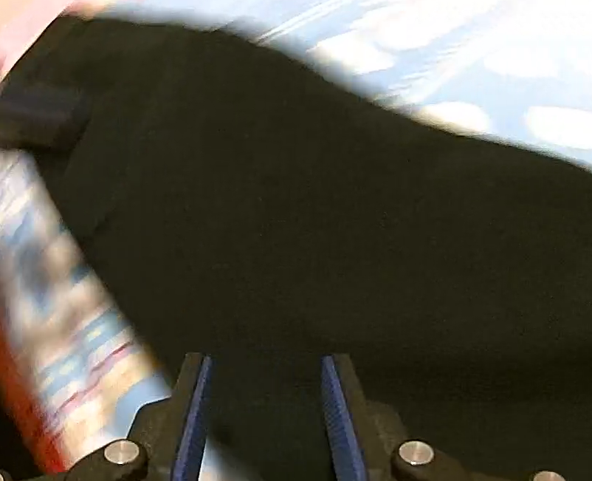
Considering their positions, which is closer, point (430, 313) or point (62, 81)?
point (430, 313)

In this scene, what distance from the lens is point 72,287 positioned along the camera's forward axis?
8.51 inches

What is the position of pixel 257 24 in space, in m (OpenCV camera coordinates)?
(-0.028, -0.171, 0.329)

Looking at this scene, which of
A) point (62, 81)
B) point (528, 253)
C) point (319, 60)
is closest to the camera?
point (528, 253)

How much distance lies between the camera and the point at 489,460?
0.117 metres

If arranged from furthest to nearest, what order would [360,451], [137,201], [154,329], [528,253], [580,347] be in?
[137,201], [154,329], [528,253], [580,347], [360,451]

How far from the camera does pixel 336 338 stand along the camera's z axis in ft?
0.510

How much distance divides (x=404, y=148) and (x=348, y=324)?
0.264ft

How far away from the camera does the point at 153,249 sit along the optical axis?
0.678ft

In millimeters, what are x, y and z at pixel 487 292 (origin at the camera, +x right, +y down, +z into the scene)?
(67, 18, 147)

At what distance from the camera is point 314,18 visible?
1.035 feet

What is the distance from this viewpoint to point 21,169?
11.46 inches

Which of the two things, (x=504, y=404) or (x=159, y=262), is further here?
(x=159, y=262)

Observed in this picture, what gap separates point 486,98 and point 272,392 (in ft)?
0.600

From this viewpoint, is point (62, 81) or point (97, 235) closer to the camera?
point (97, 235)

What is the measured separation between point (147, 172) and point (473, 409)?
0.193 metres

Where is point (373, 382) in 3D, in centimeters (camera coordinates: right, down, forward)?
(2.6, 4.7, 14.4)

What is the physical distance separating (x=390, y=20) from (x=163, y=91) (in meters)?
0.167

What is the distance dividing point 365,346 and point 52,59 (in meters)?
0.376

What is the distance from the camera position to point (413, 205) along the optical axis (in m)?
0.173

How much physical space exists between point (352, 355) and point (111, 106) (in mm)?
229

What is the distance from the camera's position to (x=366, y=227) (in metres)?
0.175

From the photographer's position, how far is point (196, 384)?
10.6 cm
